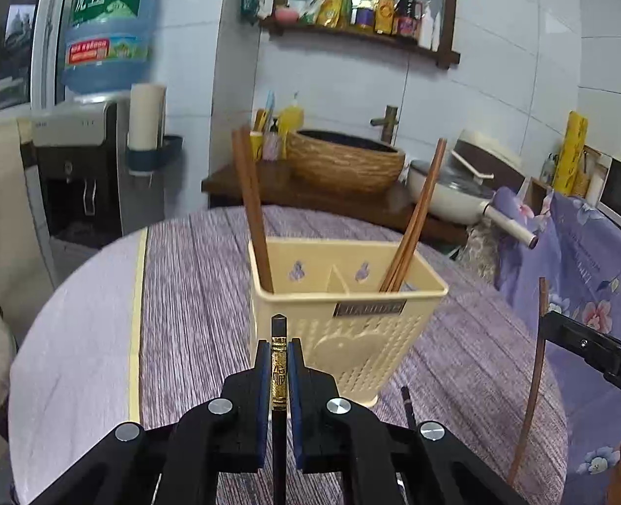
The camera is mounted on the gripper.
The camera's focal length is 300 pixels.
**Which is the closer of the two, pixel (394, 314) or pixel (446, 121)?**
pixel (394, 314)

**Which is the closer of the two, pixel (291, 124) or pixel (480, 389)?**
pixel (480, 389)

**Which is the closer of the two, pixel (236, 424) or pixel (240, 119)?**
pixel (236, 424)

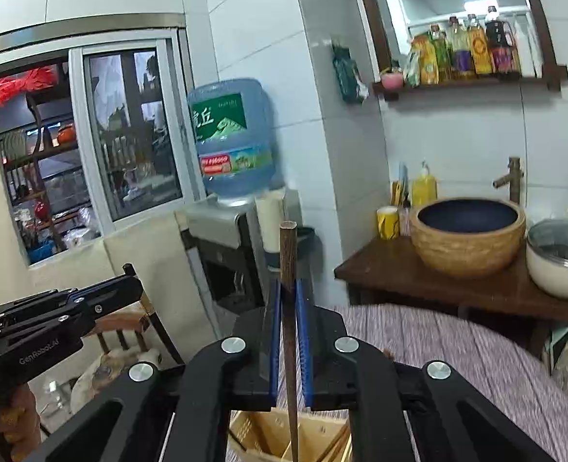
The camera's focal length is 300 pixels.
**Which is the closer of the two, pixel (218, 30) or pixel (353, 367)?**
pixel (353, 367)

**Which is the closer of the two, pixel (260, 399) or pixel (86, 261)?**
pixel (260, 399)

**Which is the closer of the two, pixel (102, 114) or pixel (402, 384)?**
pixel (402, 384)

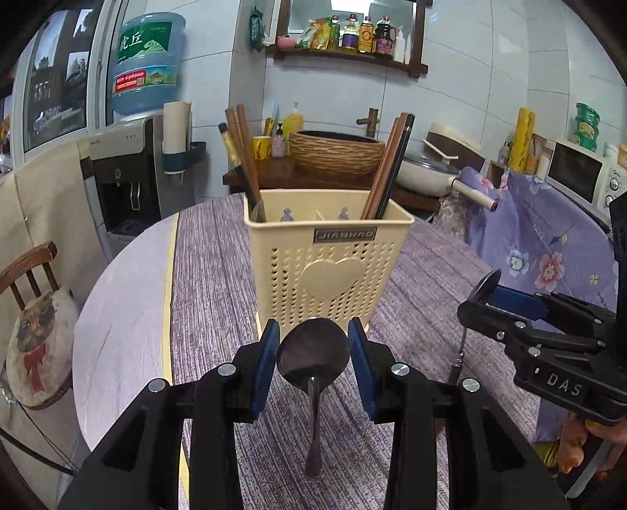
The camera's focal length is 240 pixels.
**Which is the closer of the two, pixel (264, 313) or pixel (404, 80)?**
pixel (264, 313)

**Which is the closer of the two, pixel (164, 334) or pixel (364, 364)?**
pixel (364, 364)

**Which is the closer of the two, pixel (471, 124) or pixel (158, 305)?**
pixel (158, 305)

